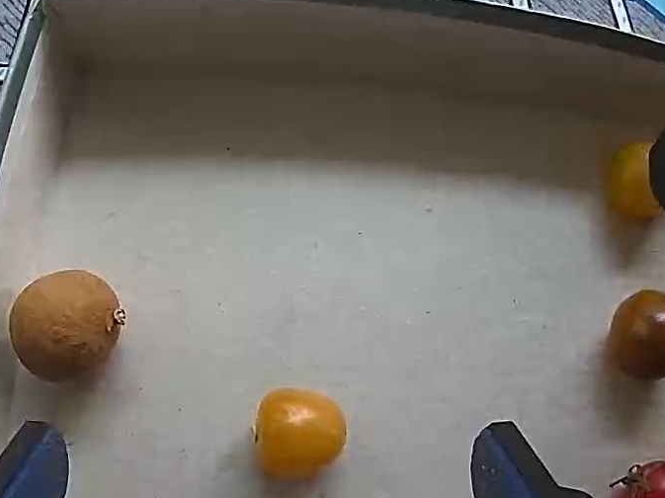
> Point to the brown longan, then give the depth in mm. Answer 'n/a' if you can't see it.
(65,324), 125 mm
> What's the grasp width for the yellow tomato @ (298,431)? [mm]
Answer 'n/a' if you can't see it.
About 20 mm.
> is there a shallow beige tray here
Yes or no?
Yes.
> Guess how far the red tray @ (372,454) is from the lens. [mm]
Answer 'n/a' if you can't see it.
n/a
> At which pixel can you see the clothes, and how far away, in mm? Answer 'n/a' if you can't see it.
n/a
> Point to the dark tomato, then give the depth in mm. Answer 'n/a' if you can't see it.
(648,332), 124 mm
